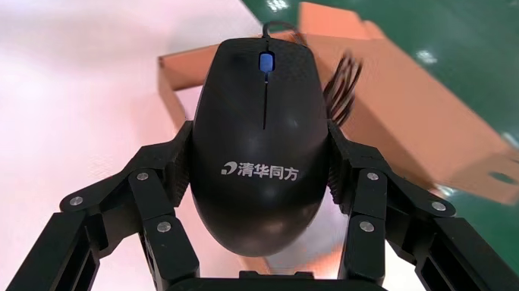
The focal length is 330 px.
> What gripper opening do I need for the black mouse?
5.6 cm.
> Give me the range from the camera to the black mouse.
12.3 cm.
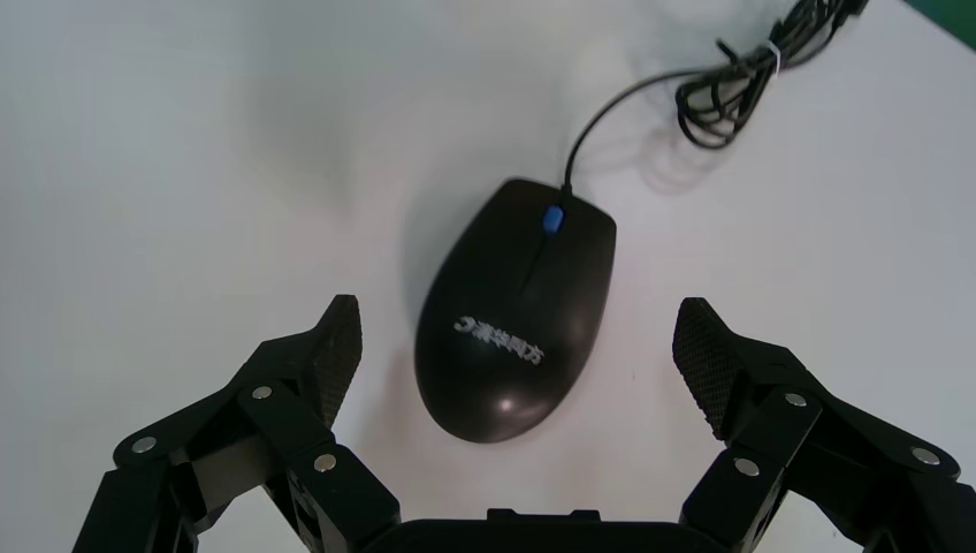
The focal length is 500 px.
> Give me the range from the camera to the black mouse.
16.1 cm.
